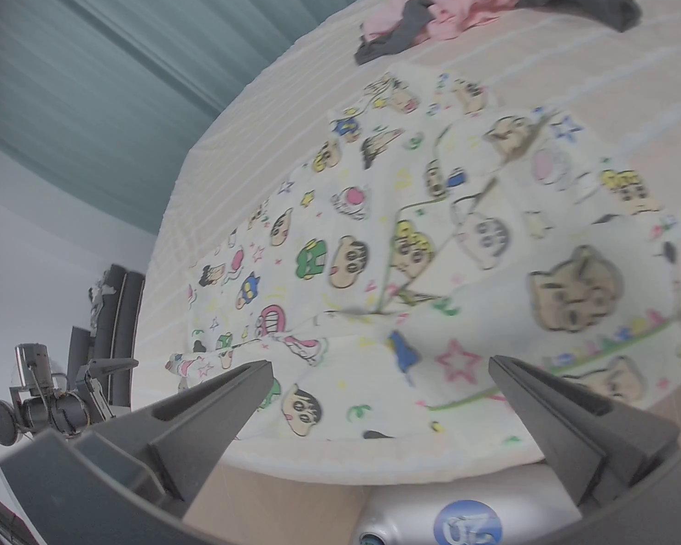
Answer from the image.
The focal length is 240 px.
- Is the point at [168, 225] further away from the camera than the point at [384, 300]?
= yes
- How far off is the point at [196, 55] from whoever took this picture, in cm? Number only.
= 95.0
- The point at [179, 416] — depth, in cm? Number only.
= 5.1
- Tell me the distance between the point at [196, 55] and the point at [384, 300]. (Unit: cm) Number only.
= 171.8
- Is the camera more than 13 cm away from the point at [525, 377]?
= no
- Depth reading at the point at [543, 204], in cm? Number only.
= 12.5
